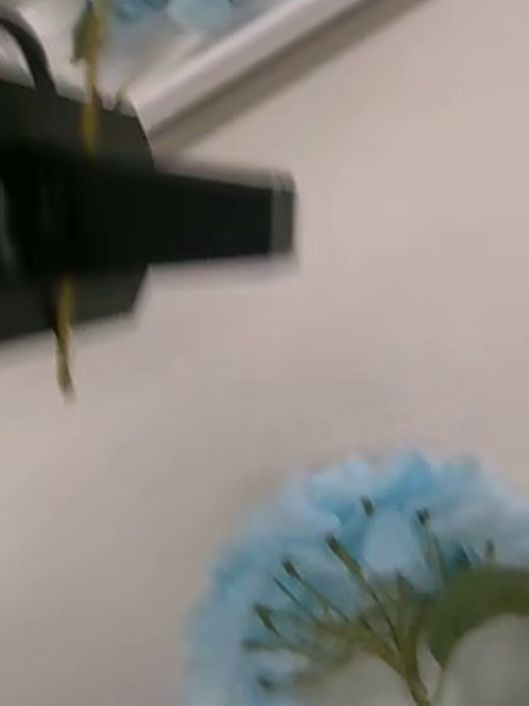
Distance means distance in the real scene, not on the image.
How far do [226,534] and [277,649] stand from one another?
8.4 cm

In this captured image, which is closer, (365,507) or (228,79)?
(365,507)

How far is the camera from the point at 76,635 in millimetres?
444

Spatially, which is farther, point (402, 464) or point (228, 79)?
point (228, 79)

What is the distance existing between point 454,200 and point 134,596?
0.958ft

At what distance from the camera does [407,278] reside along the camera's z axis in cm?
46.9

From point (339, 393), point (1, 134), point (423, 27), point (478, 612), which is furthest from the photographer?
point (423, 27)

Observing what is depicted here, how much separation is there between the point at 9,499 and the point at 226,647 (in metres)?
0.204

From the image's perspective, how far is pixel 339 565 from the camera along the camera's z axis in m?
0.342

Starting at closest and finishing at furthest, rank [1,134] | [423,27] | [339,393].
[1,134] < [339,393] < [423,27]

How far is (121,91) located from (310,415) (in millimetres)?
322

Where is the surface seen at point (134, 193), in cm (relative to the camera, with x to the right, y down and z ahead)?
(-3.0, -3.7, 18.6)

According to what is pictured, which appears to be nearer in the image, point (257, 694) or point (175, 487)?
point (257, 694)

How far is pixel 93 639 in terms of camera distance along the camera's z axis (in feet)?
1.439

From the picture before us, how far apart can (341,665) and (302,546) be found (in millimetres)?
84

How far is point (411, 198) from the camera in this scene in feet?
1.616

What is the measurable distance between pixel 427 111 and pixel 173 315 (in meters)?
0.212

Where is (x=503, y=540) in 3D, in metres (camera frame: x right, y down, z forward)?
(0.102, 0.080, 0.338)

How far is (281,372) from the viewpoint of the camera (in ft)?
1.543

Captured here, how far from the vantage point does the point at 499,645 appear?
36.4 cm

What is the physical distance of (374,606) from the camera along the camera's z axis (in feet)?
1.171

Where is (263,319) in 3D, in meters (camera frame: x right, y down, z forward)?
(0.000, -0.021, 0.492)

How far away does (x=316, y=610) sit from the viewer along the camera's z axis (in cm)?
36.1
